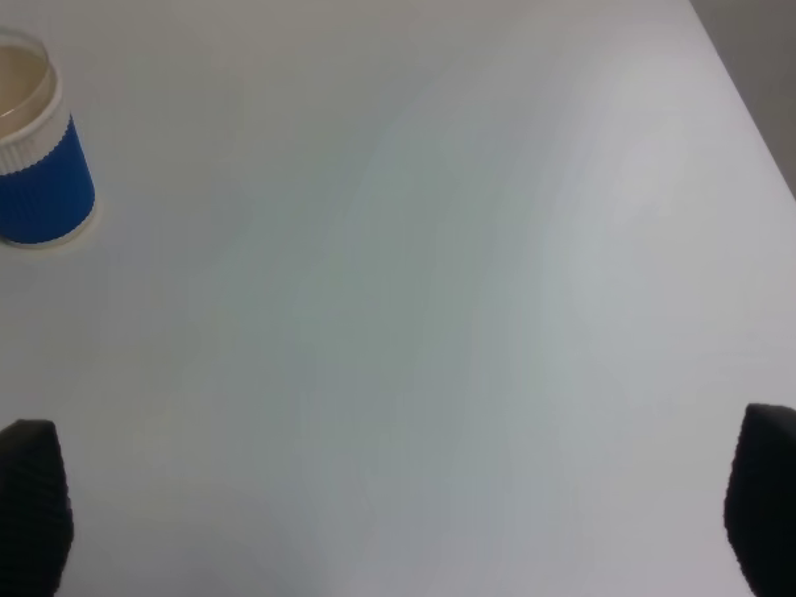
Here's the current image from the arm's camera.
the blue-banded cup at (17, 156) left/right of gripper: left
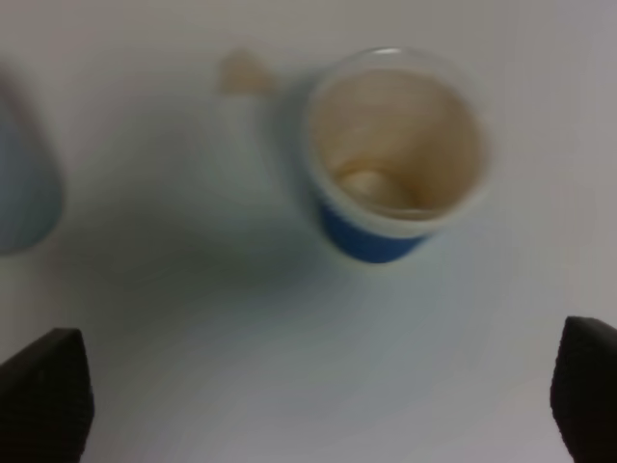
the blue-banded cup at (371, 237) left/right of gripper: right
